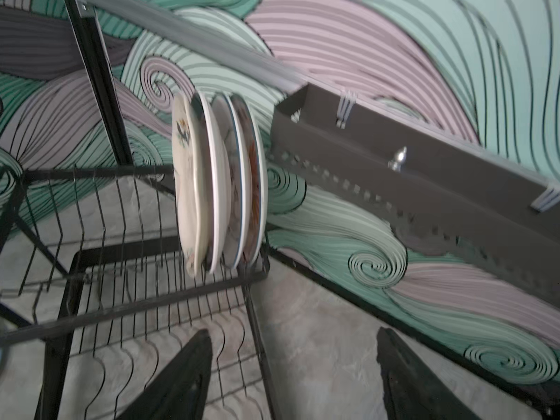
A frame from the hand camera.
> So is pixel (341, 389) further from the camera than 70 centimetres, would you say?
no
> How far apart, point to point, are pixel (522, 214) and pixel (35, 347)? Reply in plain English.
I'd say 73.5 centimetres.
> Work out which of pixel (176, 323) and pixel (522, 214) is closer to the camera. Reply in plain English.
Pixel (522, 214).
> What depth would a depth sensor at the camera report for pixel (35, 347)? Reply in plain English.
That's 39.4 centimetres.
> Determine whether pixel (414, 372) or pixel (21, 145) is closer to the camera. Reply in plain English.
Pixel (414, 372) is nearer the lens.
